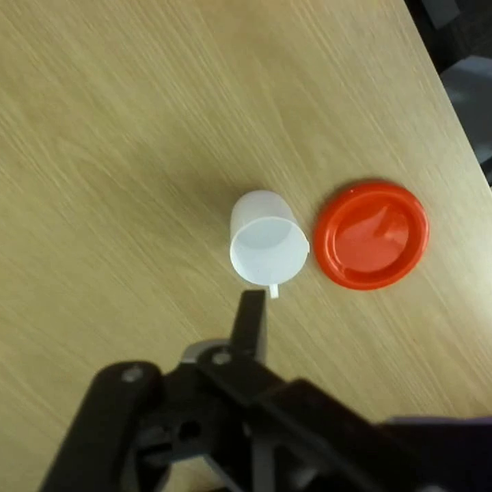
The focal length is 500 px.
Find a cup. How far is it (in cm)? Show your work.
Position in the image: (268, 238)
Edges: (231, 212), (300, 269)
Size in the image = sqrt((300 - 231)**2 + (269 - 212)**2) = 89 px
Actual size ~ 9.0 cm
Distance = focal length * actual size / size in the image = 500 * 9.0 / 89 = 50.6 cm
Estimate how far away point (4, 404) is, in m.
0.587
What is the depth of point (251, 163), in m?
0.512
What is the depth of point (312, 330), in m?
0.618
